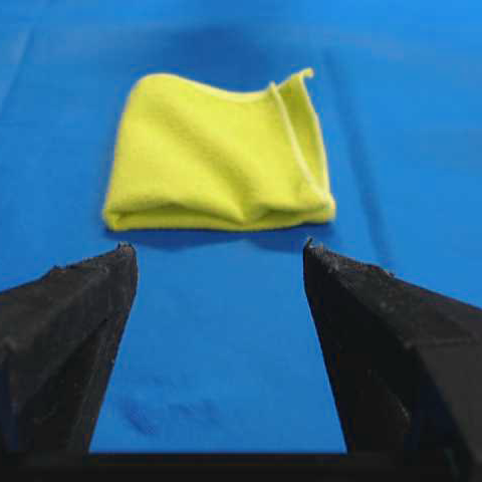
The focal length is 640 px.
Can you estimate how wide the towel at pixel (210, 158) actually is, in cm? The towel at pixel (210, 158): about 14.4cm.
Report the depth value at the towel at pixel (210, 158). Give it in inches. 17.2in.
